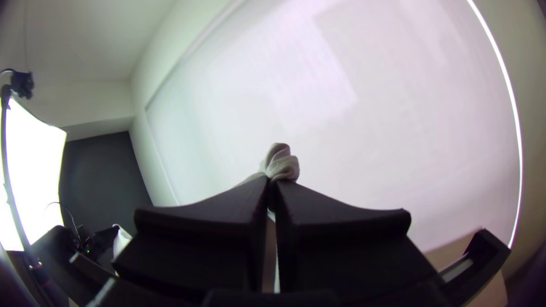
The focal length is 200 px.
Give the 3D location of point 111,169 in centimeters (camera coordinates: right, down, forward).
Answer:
(-147.4, 36.3, 132.3)

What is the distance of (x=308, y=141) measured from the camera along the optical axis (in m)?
0.672

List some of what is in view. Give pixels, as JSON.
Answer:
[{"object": "softbox", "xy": [36, 177]}]

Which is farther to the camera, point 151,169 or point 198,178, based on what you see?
point 151,169

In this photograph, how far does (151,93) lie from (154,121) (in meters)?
0.209

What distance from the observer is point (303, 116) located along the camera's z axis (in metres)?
0.672

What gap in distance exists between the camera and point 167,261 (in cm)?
3.0

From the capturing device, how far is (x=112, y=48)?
100.8cm

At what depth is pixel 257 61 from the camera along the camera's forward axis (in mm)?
737

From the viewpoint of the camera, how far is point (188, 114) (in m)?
0.999

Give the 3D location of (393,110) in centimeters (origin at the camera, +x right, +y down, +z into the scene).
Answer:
(37.3, -5.9, 51.4)

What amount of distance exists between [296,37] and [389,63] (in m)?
0.334

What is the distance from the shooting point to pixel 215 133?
2.963ft

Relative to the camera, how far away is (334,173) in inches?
25.08

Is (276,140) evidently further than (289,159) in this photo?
Yes

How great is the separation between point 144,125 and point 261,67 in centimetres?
118.5

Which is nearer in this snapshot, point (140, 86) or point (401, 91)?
point (401, 91)

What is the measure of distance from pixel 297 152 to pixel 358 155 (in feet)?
0.709
